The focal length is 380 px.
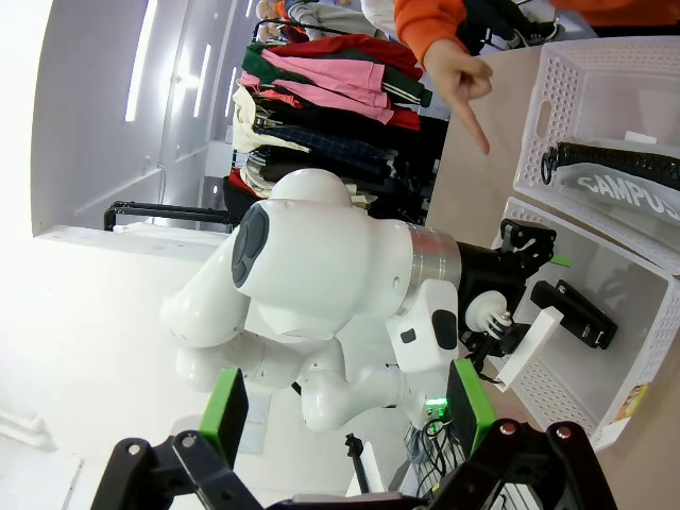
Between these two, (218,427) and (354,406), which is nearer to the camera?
(218,427)

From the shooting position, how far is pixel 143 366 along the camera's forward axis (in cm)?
188.4

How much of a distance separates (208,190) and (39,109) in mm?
3650

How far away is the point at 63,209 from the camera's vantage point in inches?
80.47

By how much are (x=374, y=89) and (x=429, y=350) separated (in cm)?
154.1

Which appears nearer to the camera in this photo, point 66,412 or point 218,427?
point 218,427

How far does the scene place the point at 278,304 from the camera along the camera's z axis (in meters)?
0.29

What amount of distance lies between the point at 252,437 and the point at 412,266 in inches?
86.65

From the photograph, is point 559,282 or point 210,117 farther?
point 210,117

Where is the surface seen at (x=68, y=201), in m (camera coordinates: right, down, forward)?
(-1.811, -0.404, 2.090)

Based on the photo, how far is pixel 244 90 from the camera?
5.587ft

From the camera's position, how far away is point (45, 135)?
5.547 ft

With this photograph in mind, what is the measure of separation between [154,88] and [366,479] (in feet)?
11.47

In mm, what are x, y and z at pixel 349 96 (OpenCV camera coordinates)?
(35, -738, 1608)

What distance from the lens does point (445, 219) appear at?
84.2 cm

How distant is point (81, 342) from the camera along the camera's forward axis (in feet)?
5.96

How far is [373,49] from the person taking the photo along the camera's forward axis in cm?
160.1

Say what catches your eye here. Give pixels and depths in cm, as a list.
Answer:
- grey pouch (612, 173): 30.6 cm
